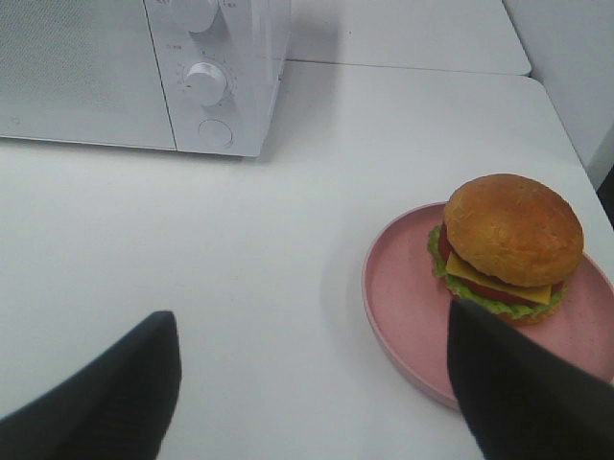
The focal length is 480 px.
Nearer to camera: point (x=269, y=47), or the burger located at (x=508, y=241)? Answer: the burger located at (x=508, y=241)
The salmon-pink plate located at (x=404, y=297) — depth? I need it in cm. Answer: approx. 41.7 centimetres
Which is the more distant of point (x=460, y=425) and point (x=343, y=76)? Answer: point (x=343, y=76)
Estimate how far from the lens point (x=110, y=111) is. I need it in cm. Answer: approx. 49.8 centimetres
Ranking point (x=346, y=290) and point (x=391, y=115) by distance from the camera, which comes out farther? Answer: point (x=391, y=115)
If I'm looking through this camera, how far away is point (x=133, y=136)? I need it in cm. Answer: approx. 52.2 centimetres
